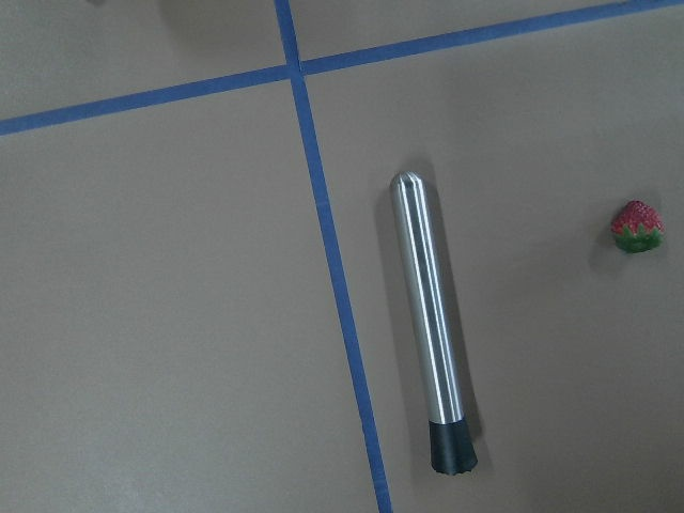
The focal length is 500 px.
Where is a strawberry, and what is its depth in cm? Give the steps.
Pixel: (637, 229)
Edges: (629, 202), (645, 250)
Apparent size = √((645 - 629)² + (250 - 202)²) = 51 px
True size ≈ 3.5 cm
Distance from the camera = focal length × true size / apparent size = 500 × 3.5 / 51 = 34.3 cm
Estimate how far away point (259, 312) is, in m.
0.35
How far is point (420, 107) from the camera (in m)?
0.35
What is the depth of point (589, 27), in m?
0.35
